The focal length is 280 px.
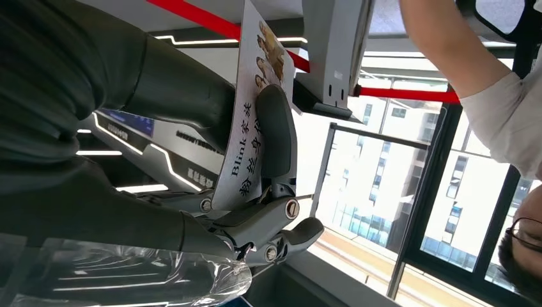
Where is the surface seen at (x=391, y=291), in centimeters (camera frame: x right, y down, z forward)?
(141.0, 156.4, 318.8)

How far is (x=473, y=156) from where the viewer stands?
271.3cm

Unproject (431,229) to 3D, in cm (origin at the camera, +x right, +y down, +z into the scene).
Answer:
(171.6, 76.9, 292.2)

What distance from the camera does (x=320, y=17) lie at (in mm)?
1127

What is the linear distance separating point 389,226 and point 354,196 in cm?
54.7

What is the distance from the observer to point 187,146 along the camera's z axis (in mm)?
3858

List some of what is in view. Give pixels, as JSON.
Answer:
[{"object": "white ID card", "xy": [250, 121]}]

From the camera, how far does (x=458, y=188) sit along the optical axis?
2.783 meters

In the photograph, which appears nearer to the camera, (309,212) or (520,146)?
(520,146)

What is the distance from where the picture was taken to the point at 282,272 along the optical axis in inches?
142.70

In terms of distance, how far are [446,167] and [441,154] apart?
0.468ft

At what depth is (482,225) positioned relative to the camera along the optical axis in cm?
263.3

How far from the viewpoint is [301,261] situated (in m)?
3.505

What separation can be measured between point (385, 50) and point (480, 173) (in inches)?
63.43

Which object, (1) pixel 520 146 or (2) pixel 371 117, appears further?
(2) pixel 371 117

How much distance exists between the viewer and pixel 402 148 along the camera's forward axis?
315.4 cm

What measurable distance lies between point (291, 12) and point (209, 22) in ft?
7.733
